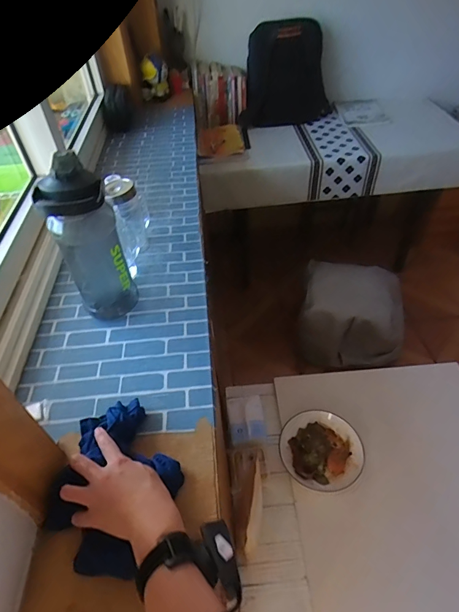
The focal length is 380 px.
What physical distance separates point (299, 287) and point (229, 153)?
73.5cm

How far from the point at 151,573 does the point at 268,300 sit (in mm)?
1708

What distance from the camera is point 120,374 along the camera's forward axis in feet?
2.136

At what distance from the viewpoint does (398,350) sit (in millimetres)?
1601

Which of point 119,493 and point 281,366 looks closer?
point 119,493

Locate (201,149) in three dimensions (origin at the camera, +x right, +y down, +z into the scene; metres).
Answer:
(-0.115, -0.645, 1.562)

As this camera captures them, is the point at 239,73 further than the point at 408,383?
Yes

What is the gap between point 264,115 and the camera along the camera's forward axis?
1.680 metres

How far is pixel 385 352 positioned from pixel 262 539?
39.58 inches

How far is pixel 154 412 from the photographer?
0.597 metres

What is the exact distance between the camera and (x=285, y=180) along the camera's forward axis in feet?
5.103

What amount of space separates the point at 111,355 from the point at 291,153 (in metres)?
1.216

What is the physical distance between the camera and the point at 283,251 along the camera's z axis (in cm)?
183.3

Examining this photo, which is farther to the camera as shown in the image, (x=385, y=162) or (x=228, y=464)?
(x=385, y=162)

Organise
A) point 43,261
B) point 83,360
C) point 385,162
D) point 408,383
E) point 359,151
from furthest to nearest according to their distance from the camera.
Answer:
point 385,162 → point 359,151 → point 408,383 → point 43,261 → point 83,360

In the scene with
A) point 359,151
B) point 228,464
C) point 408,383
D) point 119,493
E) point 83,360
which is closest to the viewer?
point 119,493

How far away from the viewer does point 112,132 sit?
1.336 meters

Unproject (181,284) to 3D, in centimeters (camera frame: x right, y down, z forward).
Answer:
(-10.1, -4.4, 79.8)

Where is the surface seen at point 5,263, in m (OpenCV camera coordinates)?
(-0.440, -0.083, 0.746)

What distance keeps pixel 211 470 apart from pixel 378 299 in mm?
1248

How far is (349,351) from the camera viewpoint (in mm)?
1576

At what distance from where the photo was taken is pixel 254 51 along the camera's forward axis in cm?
149.6

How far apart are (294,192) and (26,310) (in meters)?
1.182
